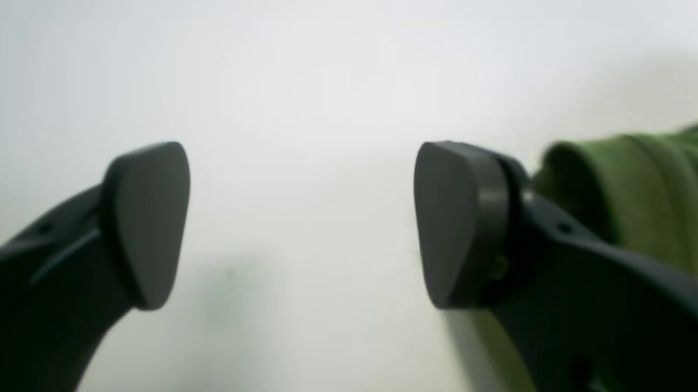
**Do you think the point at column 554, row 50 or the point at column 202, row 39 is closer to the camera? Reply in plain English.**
The point at column 554, row 50 is nearer the lens.

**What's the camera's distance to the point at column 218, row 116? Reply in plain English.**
Its depth is about 23.9 centimeters.

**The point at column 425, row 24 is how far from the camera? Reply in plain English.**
Approximately 23.4 centimeters.

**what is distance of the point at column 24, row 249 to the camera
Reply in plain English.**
Around 5.9 centimeters.

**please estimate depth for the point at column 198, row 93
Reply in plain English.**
It's 24.5 centimeters away.

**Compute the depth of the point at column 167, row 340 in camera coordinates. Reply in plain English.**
Roughly 20.9 centimeters.

